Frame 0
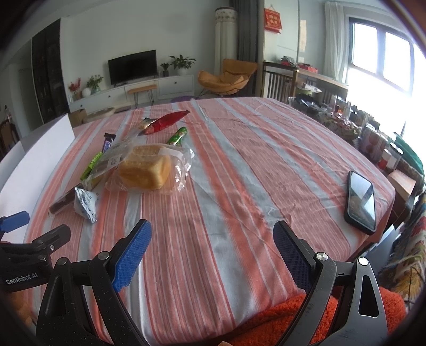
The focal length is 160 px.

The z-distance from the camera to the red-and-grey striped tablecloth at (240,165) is 0.301 m.
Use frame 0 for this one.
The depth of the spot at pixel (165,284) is 0.144 m.
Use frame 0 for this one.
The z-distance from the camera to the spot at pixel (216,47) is 2.163 m.
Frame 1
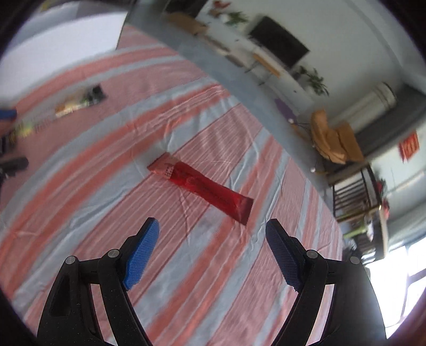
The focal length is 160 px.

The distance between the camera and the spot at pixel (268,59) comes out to 1.876 m.
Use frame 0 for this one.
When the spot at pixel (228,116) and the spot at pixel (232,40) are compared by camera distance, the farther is the spot at pixel (232,40).
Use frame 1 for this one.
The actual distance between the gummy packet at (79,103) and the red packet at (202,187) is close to 0.230 m.
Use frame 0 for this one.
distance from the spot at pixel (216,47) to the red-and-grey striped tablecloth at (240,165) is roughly 2.859 m
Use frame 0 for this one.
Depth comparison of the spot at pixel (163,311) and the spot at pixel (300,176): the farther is the spot at pixel (300,176).
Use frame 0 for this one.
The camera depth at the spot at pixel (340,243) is 0.166 m.
